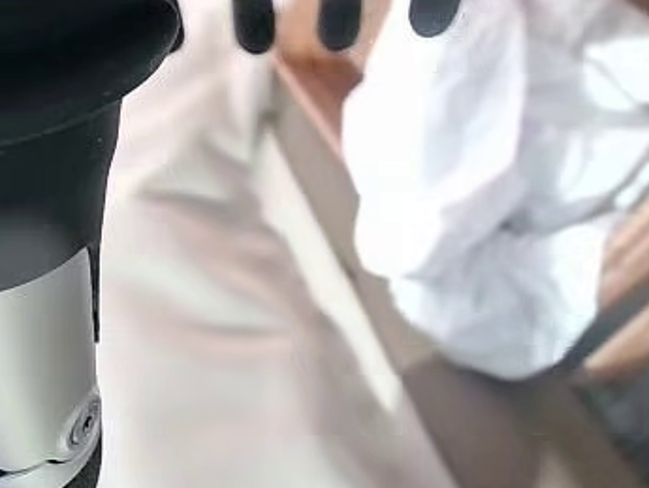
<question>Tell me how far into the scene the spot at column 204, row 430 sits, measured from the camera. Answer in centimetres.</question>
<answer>Around 41.7 cm.</answer>
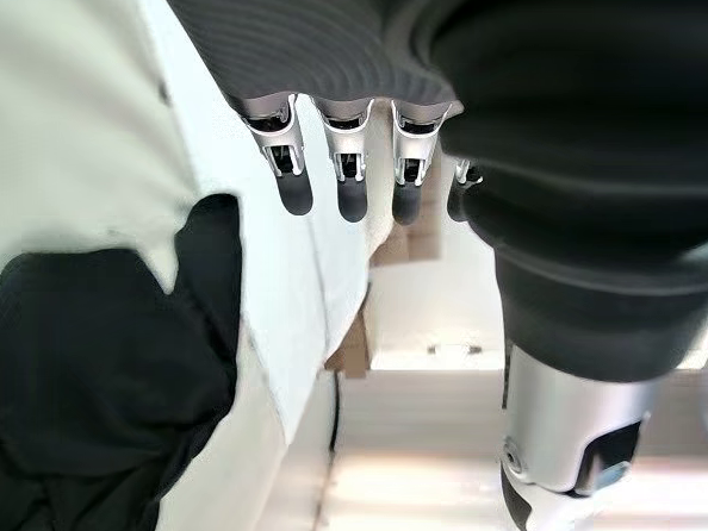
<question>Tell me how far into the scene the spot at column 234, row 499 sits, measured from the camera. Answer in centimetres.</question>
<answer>Around 60.5 cm.</answer>
